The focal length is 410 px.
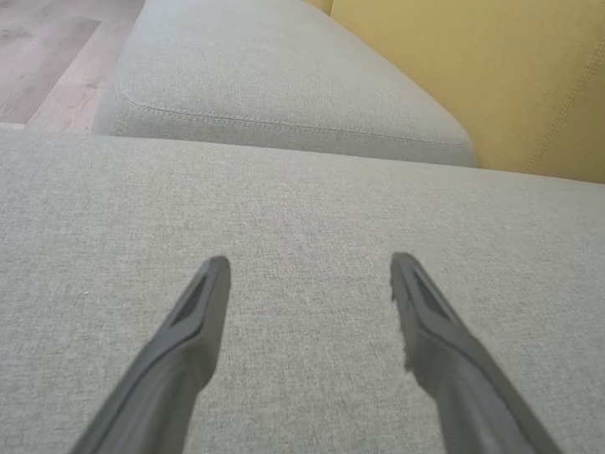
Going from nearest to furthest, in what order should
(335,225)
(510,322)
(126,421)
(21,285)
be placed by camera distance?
(126,421) < (21,285) < (510,322) < (335,225)

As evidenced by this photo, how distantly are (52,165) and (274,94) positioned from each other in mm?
332

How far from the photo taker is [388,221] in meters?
0.283

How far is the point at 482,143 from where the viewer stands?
69.4 cm

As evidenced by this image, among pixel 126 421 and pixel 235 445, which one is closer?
pixel 126 421

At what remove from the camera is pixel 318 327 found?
0.194m

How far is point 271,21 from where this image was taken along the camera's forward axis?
85.0cm

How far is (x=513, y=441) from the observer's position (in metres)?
0.058

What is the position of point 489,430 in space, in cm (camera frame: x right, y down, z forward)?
(2.9, 3.1, 6.1)

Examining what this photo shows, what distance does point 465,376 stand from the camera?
0.227 ft

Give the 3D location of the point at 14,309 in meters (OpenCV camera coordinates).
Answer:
(-0.123, 0.035, 0.172)

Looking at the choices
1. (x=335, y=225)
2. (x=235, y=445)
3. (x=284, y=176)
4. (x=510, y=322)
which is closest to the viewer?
(x=235, y=445)

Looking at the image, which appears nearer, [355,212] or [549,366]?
[549,366]

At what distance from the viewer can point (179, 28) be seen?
27.43 inches

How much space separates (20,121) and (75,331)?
3.682 feet

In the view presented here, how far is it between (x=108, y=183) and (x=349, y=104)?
0.398 metres

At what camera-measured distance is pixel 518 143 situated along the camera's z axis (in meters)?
0.630

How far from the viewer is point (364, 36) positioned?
3.825 ft

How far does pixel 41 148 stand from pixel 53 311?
0.580 feet

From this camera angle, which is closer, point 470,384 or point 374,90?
point 470,384

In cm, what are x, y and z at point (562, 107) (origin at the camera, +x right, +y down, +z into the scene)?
(37.3, -17.2, 57.1)

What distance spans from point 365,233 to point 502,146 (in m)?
0.501

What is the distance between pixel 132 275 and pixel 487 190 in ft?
1.035
